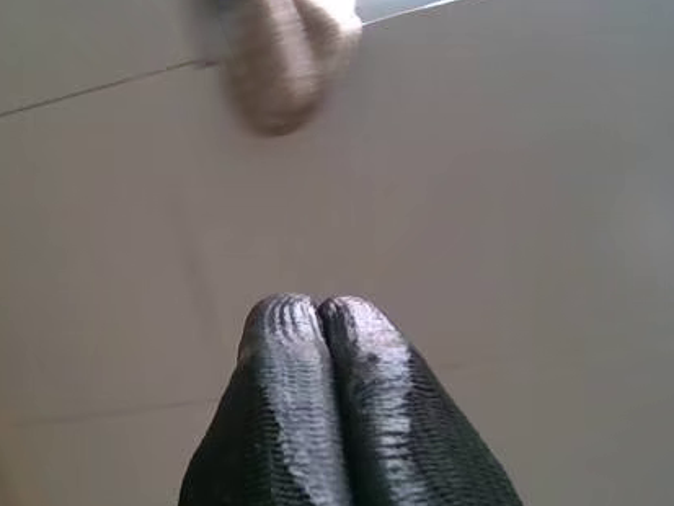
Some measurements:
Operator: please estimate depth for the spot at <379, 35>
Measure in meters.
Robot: 0.386 m
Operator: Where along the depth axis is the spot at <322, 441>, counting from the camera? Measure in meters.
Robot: 0.063 m
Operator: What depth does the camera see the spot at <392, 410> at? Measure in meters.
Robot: 0.065 m
